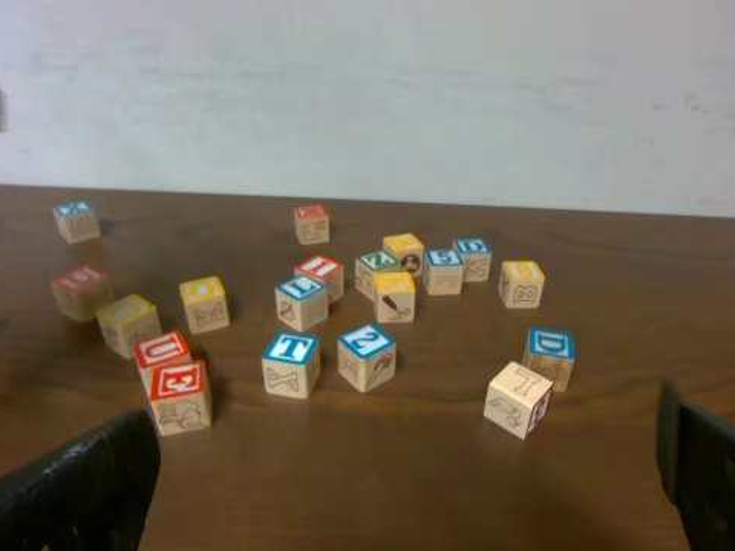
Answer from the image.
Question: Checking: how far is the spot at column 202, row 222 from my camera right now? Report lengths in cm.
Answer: 56.3 centimetres

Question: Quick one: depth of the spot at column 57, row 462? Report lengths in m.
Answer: 0.076 metres

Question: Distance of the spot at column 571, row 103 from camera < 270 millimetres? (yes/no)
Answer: no

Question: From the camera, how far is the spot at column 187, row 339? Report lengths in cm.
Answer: 39.0 centimetres

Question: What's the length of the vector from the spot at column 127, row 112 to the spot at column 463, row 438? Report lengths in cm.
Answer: 52.7 centimetres

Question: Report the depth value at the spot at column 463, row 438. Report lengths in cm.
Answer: 30.7 centimetres

